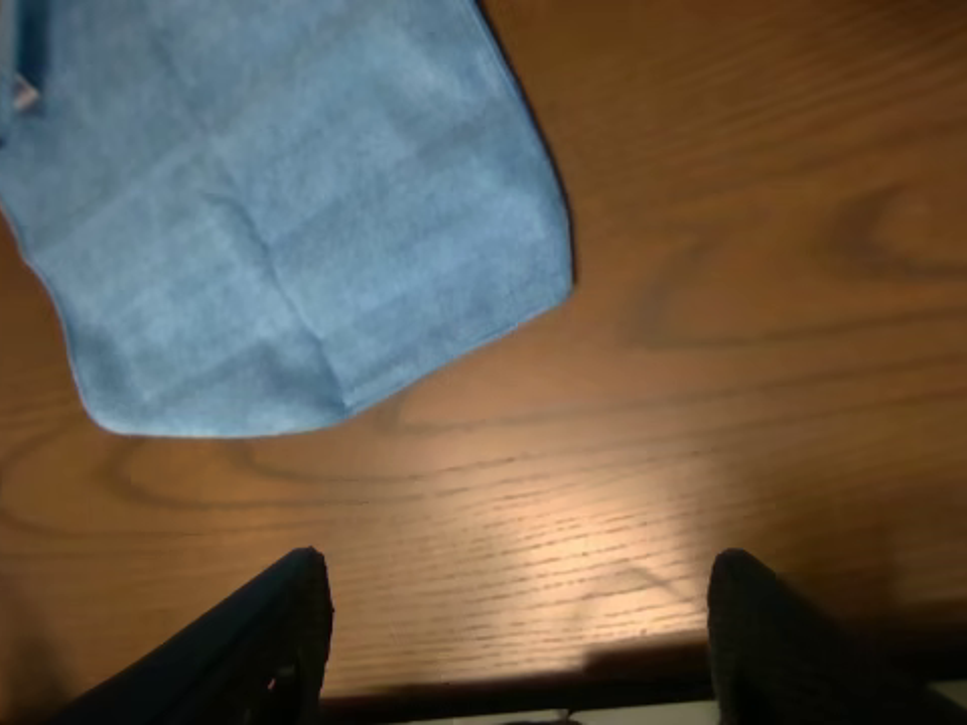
The distance from the fingertips to the blue cloth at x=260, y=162 is 30.1 cm.
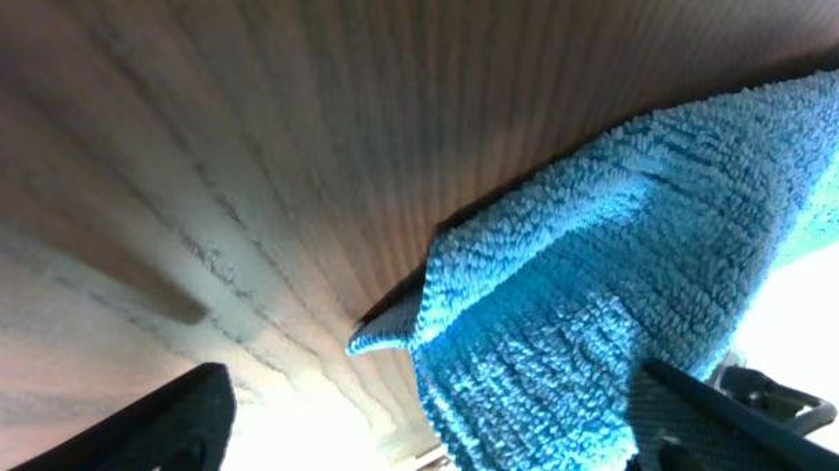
The distance from the fingertips to the blue cloth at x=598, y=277 is 4.6 cm.
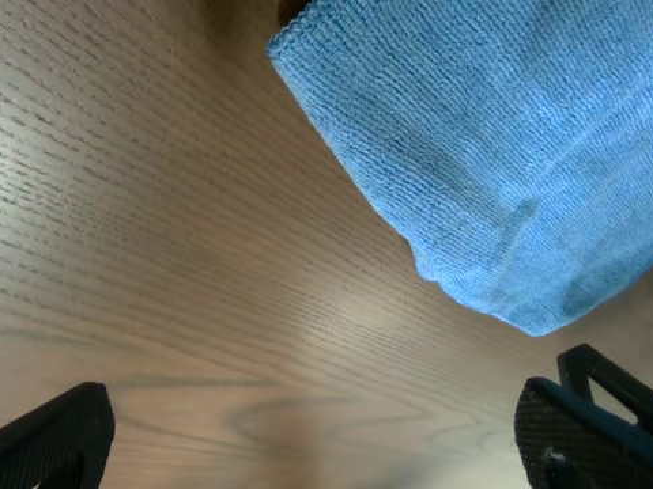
The distance from the fingertips to the blue cloth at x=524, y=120 is 14.2 cm.
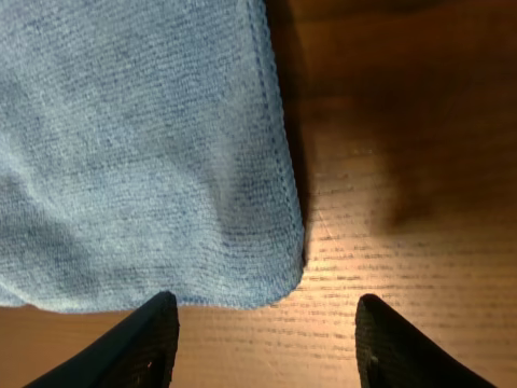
The distance from the fingertips to the blue cloth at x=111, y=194 is 7.9 cm.
